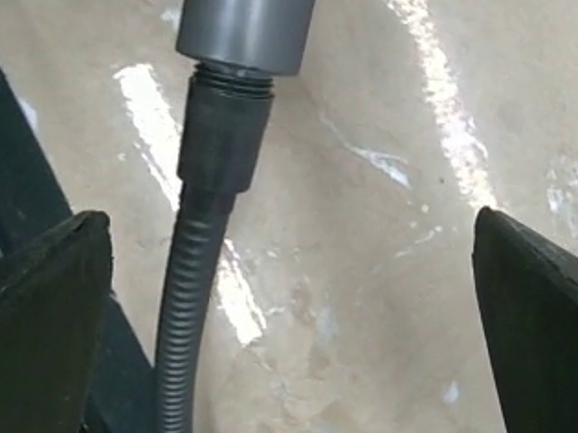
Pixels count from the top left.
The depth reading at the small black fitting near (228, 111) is 17.1 cm.
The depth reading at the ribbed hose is 18.2 cm.
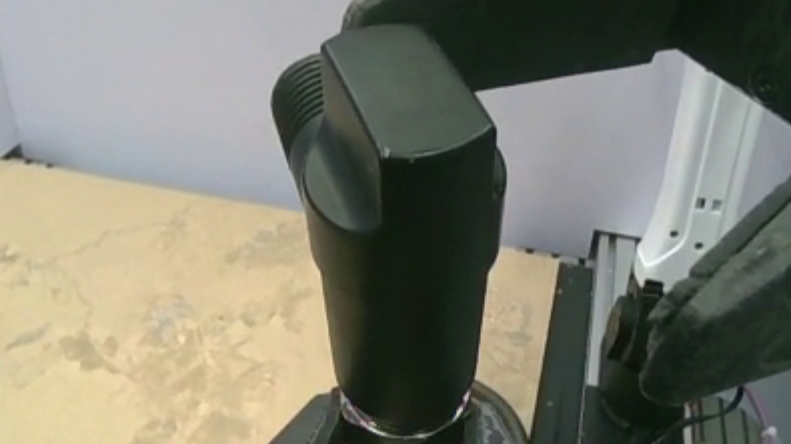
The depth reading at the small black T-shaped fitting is 9.2 cm.
